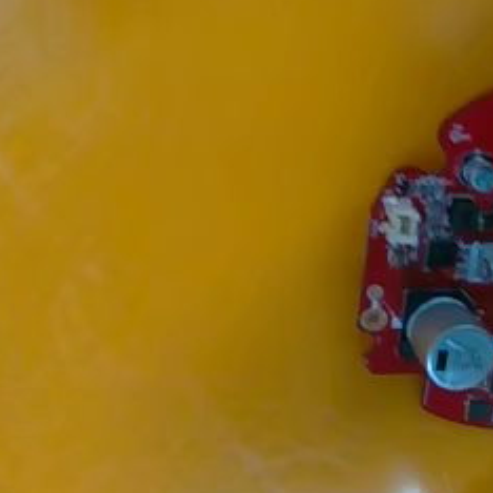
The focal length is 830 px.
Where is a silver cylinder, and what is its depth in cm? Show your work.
Location: (449, 342)
Opposite edges: (424, 303), (478, 384)
Span in the image = √((478 - 424)² + (384 - 303)²) = 97 px
Actual span ≈ 2.1 cm
Distance = focal length × actual span / span in the image = 830 × 2.1 / 97 = 18.0 cm
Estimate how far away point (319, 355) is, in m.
0.20
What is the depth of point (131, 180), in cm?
18.4
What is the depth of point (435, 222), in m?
0.18
